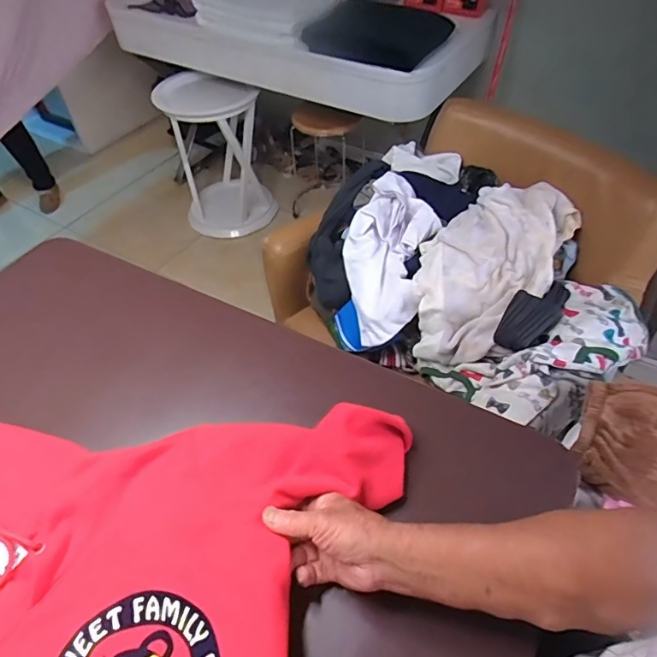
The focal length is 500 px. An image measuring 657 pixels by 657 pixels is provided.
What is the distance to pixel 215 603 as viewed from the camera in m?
0.478

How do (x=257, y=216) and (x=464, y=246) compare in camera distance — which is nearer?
(x=464, y=246)

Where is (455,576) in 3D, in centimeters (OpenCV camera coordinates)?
(11.1, 21.7, 43.4)

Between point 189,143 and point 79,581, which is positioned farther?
point 189,143

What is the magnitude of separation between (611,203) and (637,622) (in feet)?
2.540

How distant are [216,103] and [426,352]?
51.82 inches

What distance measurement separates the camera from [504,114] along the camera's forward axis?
102.2cm

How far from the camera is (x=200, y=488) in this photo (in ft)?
1.813

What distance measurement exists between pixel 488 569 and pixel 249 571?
0.225 metres

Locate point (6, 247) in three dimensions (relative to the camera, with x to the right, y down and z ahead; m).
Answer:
(-1.418, -0.356, 2.179)

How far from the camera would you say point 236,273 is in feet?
6.514

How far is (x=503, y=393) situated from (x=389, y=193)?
17.89 inches

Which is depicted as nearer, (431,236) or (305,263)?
(431,236)

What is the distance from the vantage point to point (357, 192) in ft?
3.521

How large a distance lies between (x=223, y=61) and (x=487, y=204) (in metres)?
1.205

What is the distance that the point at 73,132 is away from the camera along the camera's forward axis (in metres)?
2.451

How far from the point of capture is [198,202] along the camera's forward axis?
2.039 meters

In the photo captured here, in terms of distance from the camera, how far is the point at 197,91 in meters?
1.764

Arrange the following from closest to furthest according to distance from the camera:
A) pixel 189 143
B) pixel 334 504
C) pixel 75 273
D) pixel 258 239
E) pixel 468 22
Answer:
pixel 334 504
pixel 75 273
pixel 468 22
pixel 258 239
pixel 189 143

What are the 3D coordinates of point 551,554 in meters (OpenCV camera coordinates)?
(0.190, 0.193, 0.421)

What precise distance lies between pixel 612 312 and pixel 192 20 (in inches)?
63.29

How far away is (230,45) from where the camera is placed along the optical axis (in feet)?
5.389

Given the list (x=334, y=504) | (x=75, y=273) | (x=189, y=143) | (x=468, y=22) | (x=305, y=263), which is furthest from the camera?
(x=189, y=143)
